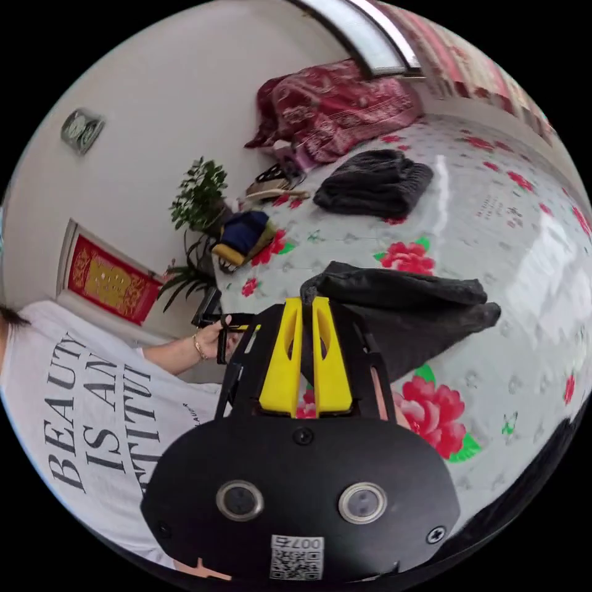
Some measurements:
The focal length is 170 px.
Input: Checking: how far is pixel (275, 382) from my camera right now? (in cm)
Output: 6.6 centimeters.
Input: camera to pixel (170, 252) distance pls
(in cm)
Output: 133.7 centimeters.
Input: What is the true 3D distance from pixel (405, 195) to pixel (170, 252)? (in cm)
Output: 179.3 centimeters.
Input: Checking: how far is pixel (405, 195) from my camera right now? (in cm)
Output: 44.6 centimeters.
